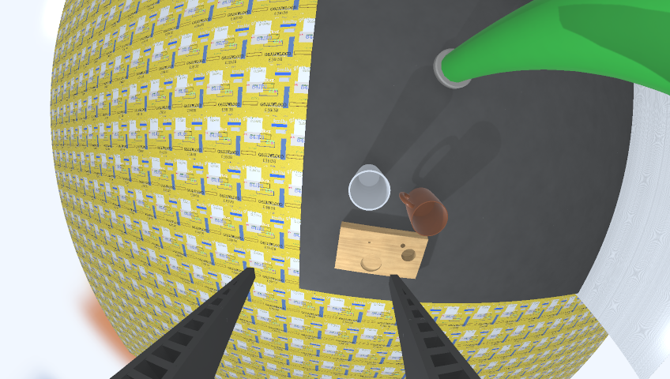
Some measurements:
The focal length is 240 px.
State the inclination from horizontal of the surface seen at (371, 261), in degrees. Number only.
0
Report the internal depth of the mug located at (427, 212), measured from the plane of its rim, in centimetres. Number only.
9.3
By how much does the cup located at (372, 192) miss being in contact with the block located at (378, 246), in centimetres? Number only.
9.2
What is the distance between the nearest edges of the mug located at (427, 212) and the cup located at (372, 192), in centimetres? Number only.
3.7
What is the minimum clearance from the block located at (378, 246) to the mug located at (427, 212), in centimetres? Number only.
4.1
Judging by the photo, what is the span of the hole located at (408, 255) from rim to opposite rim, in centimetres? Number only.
3.6
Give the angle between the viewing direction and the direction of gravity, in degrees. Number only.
19
